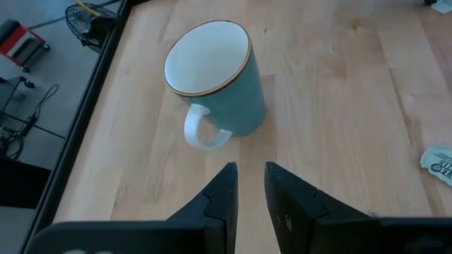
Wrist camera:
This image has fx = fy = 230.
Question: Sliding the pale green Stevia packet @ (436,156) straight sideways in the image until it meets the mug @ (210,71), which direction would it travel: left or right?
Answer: Left

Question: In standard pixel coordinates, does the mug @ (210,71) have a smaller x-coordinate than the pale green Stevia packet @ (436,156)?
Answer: Yes

